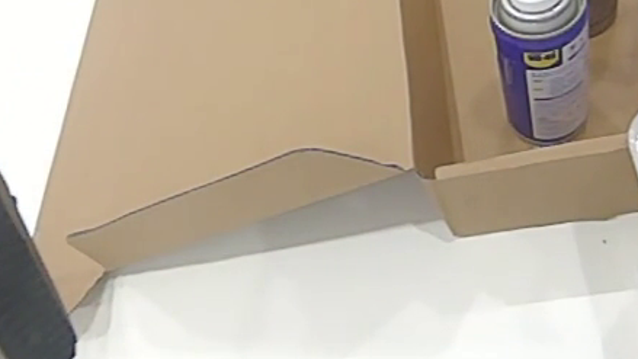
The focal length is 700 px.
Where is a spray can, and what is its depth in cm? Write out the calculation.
Position in the image: (542, 23)
Opposite edges: (497, 48), (587, 48)
Span in the image = 587 − 497 = 90 px
True span ≈ 4.1 cm
Distance = focal length × true span ÷ span in the image = 700 × 4.1 ÷ 90 = 31.9 cm
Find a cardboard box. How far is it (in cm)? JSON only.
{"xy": [291, 39], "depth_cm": 41.9}
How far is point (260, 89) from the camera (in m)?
0.41
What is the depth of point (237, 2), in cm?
47.3
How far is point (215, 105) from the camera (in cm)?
42.4
